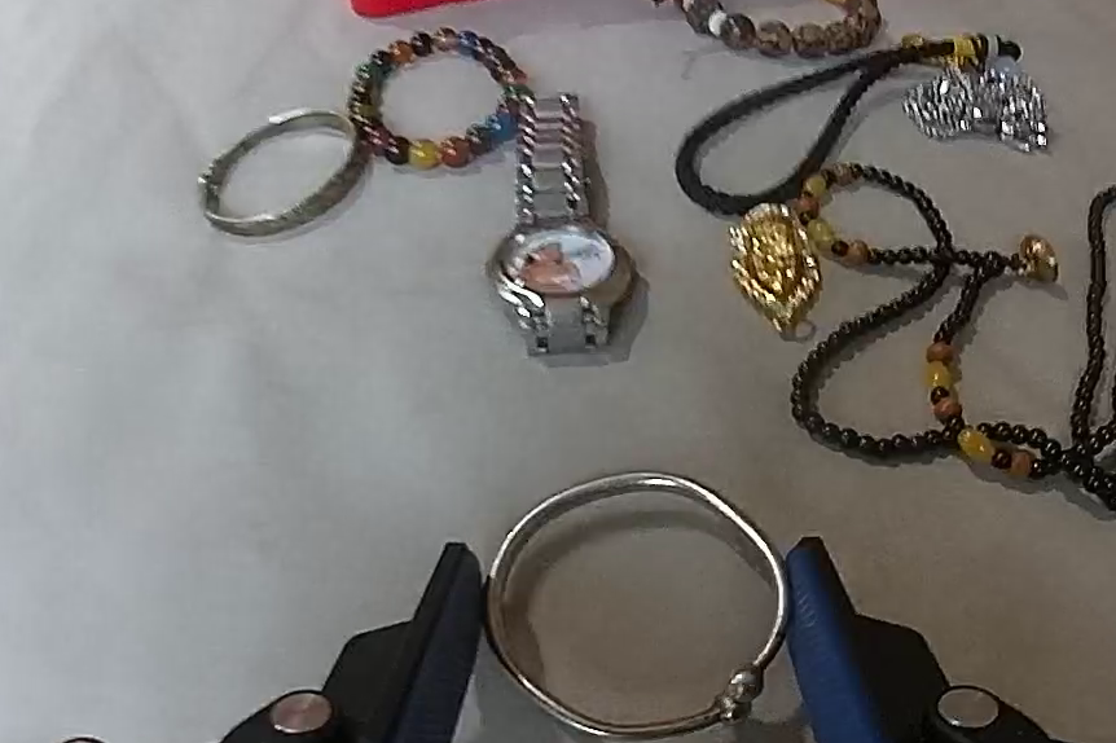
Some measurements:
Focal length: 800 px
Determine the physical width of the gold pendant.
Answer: 2.5 centimeters
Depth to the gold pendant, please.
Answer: 17.4 centimeters
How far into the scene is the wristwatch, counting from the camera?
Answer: 16.6 centimeters
